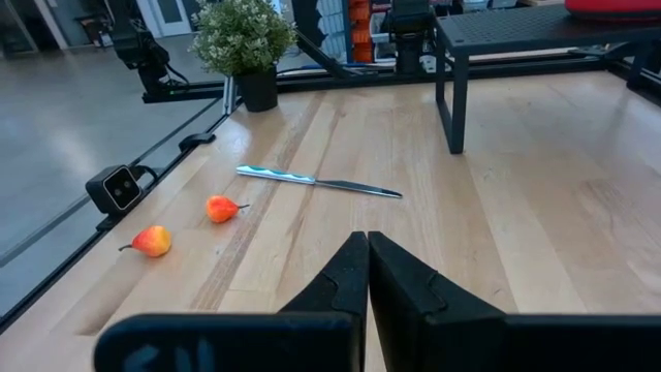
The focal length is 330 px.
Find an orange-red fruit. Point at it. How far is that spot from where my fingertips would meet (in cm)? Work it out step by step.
Where the fingertips would meet: pixel (364, 244), depth: about 10.9 cm
Orange-red fruit: pixel (223, 208), depth: about 36.9 cm
Forward = object depth - fingertip depth = 36.9 - 10.9 = 26.0 cm
Right of the fingertips: about -13.1 cm
Down from the fingertips: about 0.4 cm
Distance = sqrt(forward^2 + right^2 + down^2) = sqrt(26.0^2 + (-13.1)^2 + 0.4^2) = 29.1 cm
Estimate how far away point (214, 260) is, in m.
0.327
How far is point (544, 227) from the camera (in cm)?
30.9
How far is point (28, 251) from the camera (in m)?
1.753
